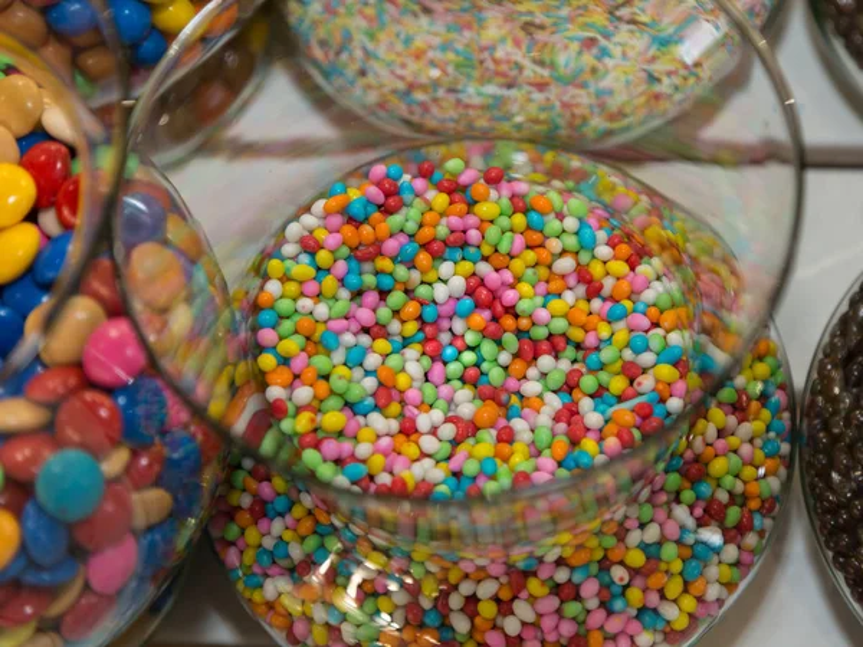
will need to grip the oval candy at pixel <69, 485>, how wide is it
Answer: 0.014 metres
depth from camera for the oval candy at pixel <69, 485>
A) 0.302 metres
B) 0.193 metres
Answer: A
